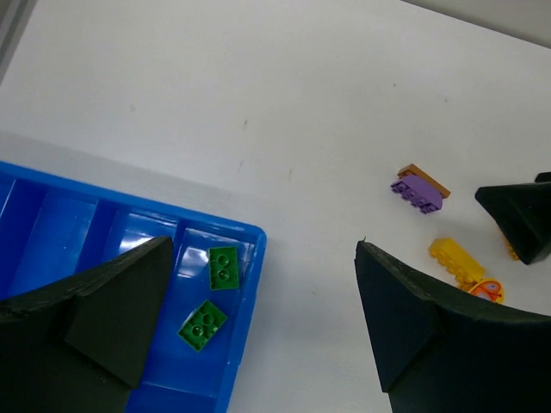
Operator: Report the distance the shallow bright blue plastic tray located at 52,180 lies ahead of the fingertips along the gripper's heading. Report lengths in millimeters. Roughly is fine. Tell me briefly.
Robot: About 135 millimeters along the axis.
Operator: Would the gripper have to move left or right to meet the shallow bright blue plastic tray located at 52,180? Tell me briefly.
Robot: Easy: left.
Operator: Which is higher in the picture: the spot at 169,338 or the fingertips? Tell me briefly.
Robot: In the picture, the fingertips appear higher than the spot at 169,338.
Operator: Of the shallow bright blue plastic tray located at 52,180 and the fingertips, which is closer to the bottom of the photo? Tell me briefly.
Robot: The fingertips are nearer the bottom of the photo than the shallow bright blue plastic tray located at 52,180.
